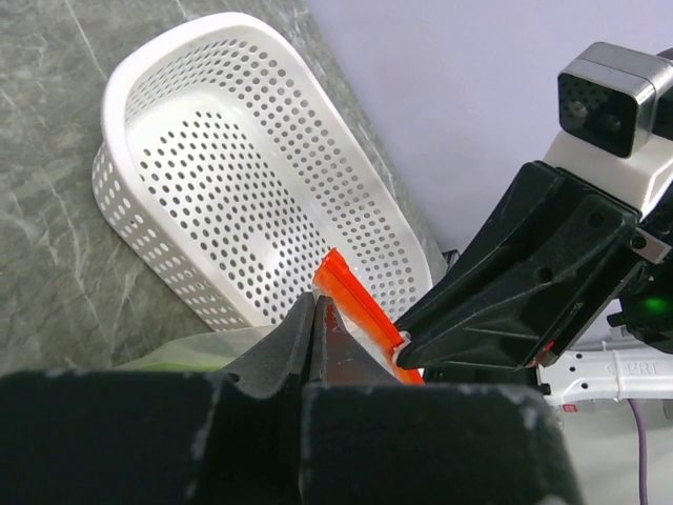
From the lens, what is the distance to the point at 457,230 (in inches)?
30.98

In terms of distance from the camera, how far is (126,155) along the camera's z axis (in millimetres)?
220

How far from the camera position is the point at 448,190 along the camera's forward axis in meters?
0.744

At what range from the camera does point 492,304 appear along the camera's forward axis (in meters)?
0.195

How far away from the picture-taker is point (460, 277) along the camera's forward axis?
0.210 meters

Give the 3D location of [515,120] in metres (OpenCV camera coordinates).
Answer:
(0.281, -0.209, 0.635)

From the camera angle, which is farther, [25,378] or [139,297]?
[139,297]

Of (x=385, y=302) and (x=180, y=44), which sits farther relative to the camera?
(x=385, y=302)

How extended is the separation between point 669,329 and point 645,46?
0.451 meters

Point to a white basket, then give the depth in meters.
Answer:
(127, 179), 0.218 meters

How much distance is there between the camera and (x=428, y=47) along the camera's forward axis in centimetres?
61.6

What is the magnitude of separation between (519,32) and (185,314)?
1.878ft

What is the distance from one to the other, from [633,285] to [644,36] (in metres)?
0.457

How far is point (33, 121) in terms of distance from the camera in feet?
0.885

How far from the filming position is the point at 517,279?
196 mm

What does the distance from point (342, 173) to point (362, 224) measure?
6.7 centimetres

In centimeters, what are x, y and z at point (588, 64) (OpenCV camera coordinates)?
(11.4, -8.6, 18.3)

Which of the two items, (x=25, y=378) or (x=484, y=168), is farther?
(x=484, y=168)
